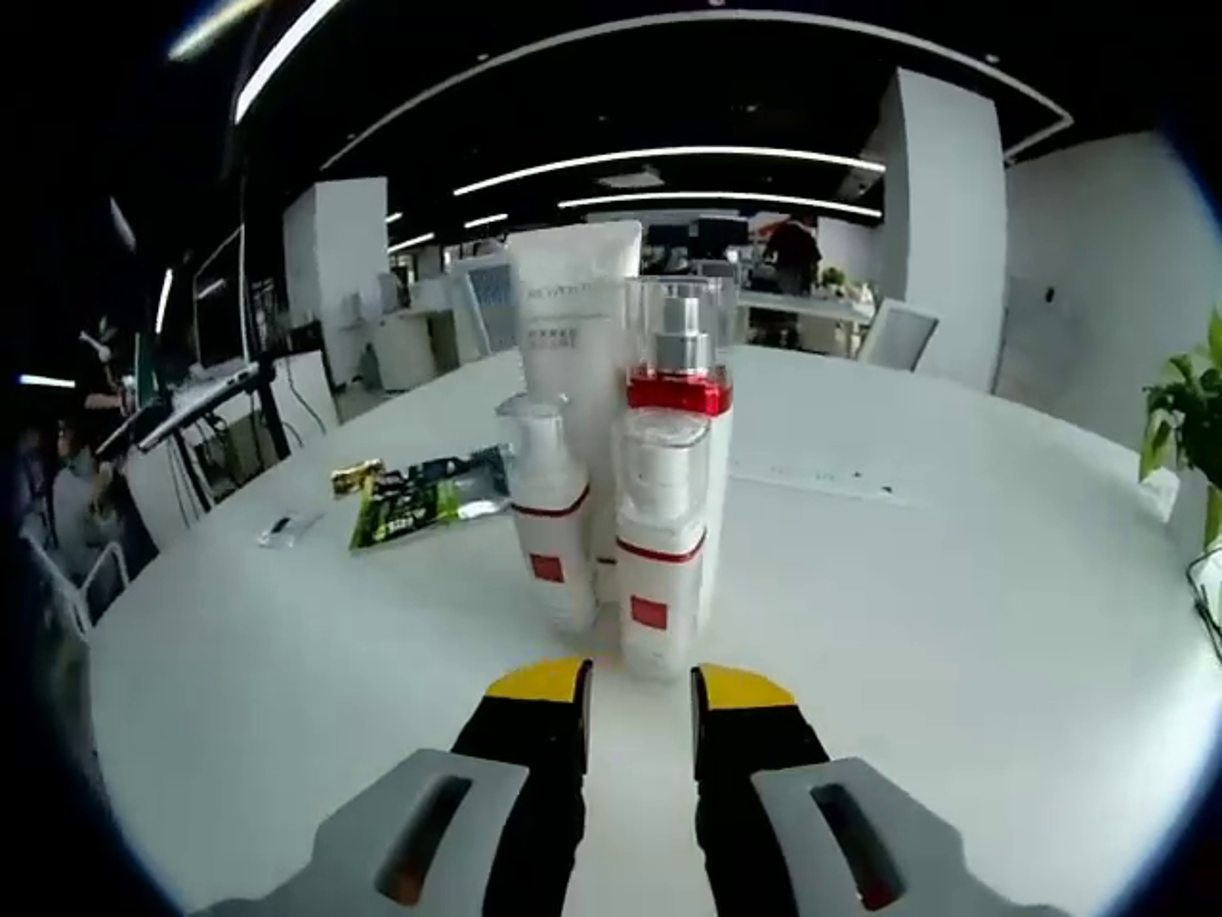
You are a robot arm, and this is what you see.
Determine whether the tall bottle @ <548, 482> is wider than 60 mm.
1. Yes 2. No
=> 2. No
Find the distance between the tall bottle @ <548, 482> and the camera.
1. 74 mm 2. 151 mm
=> 2. 151 mm
